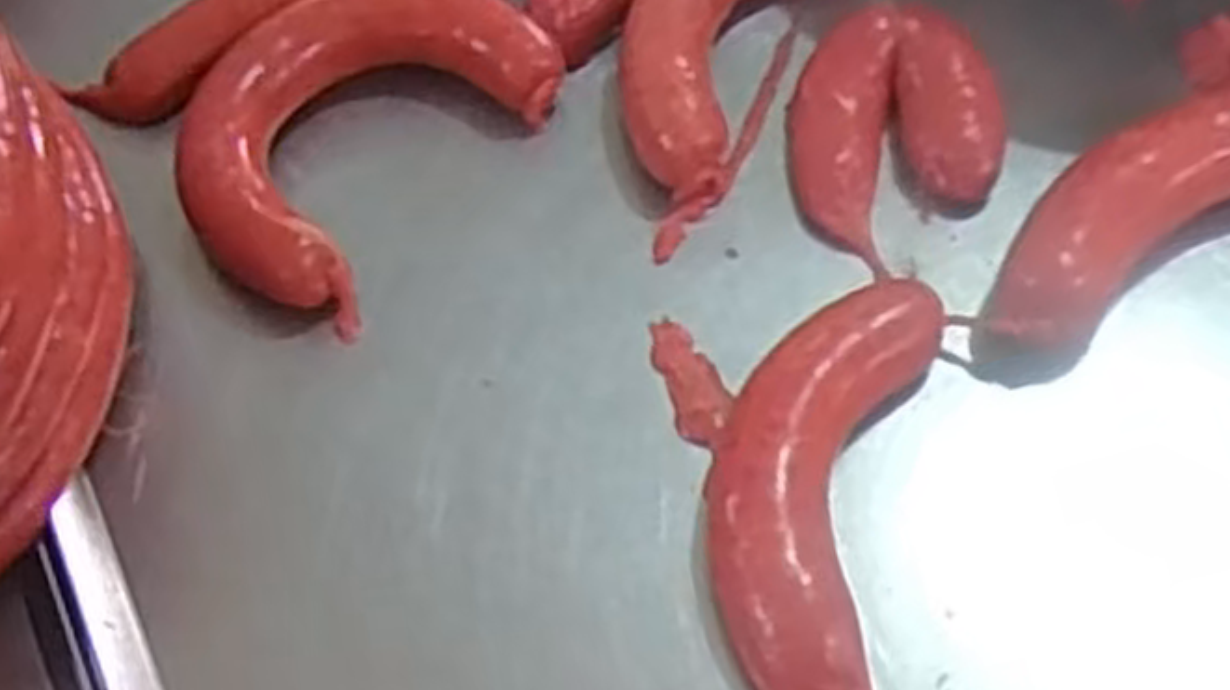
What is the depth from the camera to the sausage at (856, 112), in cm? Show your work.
Edge pixels: (880, 5), (880, 277)
Real span across the view ≈ 11.5 cm
Span in pixels = 277 − 5 = 272 px
Focal length ≈ 1420 px
Depth = focal length × real span / span in pixels = 1420 × 11.5 / 272 = 60.0 cm
